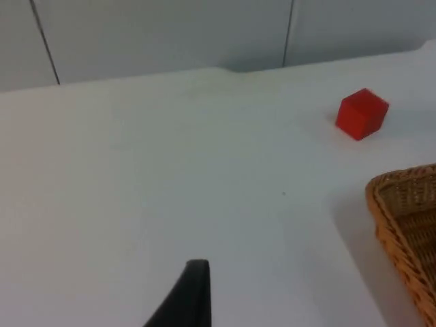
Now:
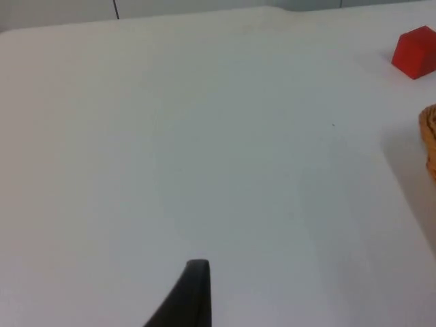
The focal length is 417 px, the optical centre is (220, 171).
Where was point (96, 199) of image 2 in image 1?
[36, 295]
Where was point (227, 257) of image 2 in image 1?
out of view
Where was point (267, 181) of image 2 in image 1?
[220, 260]
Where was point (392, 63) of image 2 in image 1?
[336, 125]
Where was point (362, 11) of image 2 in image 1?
[305, 70]
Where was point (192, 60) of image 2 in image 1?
[139, 126]
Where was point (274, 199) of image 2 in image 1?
[229, 280]
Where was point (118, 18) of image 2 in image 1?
[59, 84]
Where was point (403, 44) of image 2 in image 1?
[345, 108]
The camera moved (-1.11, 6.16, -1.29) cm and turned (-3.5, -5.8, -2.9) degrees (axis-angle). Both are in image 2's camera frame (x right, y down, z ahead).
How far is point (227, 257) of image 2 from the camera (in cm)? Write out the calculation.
Match in image 1: out of view, so can't triangulate
Depth by eye: about 43.3 cm
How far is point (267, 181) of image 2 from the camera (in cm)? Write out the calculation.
Match in image 1: (220, 260)
Lens distortion: small
Without the rotation = (220, 260) rotated by (3.5, 5.8, 2.9) degrees = (258, 235)
Parallax in y = 235 - 181 = 54 px
Pixels from centre = 235 - 171 = 64 px
Depth = (focal length * move down - pixels from centre * move ahead) / parallax = (417 * 6.16 - 64 * (-1.29)) / 54 = (2568.72 - (-82.56)) / 54 = 2651.28 / 54 = 49.1 cm
